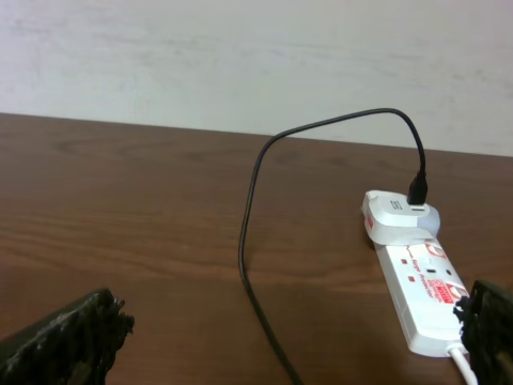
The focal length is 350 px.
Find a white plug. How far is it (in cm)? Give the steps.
Location: (426, 287)
Edges: (391, 192), (449, 352)
Size in the image = √((449 - 391)² + (352 - 192)²) = 170 px
True size ≈ 15.7 cm
Depth = focal length × true size / size in the image = 350 × 15.7 / 170 = 32.3 cm
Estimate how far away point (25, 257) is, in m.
0.328
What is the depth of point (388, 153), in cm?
59.7
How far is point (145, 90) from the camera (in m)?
0.582
